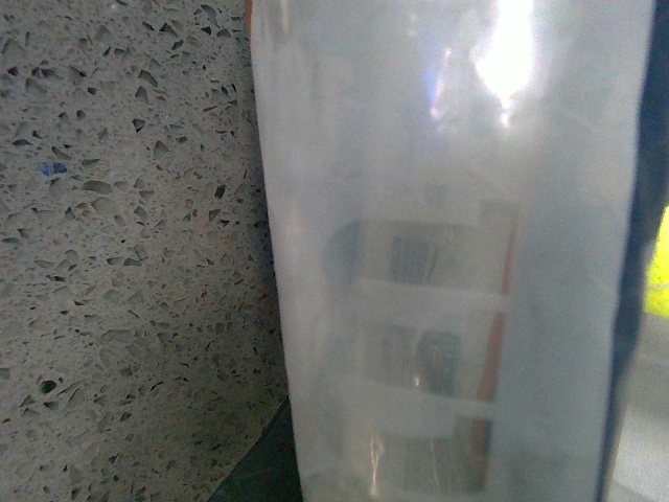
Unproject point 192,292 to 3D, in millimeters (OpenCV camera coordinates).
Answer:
(-33, 8, 97)

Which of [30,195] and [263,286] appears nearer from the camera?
[30,195]

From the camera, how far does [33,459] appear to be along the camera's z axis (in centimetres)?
8.1

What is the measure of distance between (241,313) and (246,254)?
1.5 centimetres

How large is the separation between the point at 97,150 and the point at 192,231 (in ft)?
0.082

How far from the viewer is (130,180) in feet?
0.278

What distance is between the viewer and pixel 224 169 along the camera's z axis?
9.7cm

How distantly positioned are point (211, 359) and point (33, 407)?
3.6 centimetres

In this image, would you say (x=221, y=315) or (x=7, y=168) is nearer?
(x=7, y=168)

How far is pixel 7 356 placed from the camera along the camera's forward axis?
0.250ft

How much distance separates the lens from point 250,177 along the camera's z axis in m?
0.101

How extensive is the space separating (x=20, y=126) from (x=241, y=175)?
0.043 meters

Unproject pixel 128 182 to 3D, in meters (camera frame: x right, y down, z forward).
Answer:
(-0.042, -0.015, 0.085)

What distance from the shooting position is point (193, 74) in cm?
9.0

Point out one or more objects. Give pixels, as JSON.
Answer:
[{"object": "can", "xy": [450, 263]}]

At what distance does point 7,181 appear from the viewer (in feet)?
0.238

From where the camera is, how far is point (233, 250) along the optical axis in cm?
10.1
